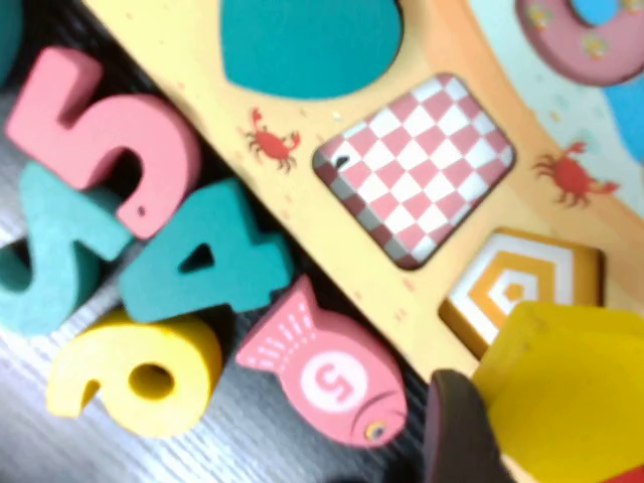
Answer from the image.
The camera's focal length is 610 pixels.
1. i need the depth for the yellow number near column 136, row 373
15.1 cm.
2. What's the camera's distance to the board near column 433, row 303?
14.1 cm.
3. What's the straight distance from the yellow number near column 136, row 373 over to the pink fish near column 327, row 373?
4.8 cm.
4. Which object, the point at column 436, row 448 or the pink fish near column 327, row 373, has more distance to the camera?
The pink fish near column 327, row 373.
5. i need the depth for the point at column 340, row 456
16.2 cm.
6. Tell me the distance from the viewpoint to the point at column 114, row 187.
14.8 cm.
